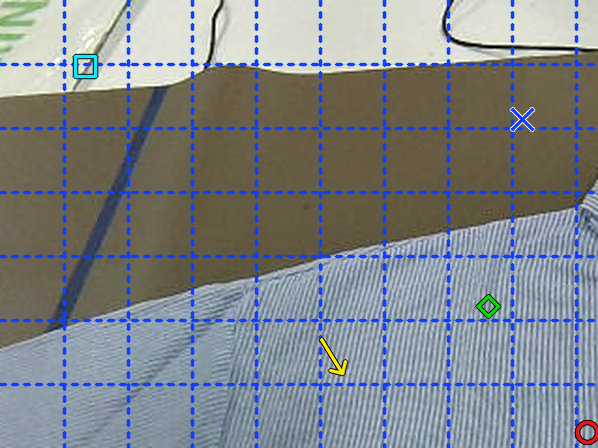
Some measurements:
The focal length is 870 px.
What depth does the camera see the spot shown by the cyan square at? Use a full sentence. The depth of the spot shown by the cyan square is 82.9cm.
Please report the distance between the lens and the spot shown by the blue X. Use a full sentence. The spot shown by the blue X is at a depth of 48.2cm.
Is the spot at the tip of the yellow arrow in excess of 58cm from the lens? no
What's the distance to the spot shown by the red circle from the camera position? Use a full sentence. The range from the camera to the spot shown by the red circle is 34.3cm.
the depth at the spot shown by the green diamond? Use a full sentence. From where the picture was taken, the spot shown by the green diamond is about 39.8cm away.
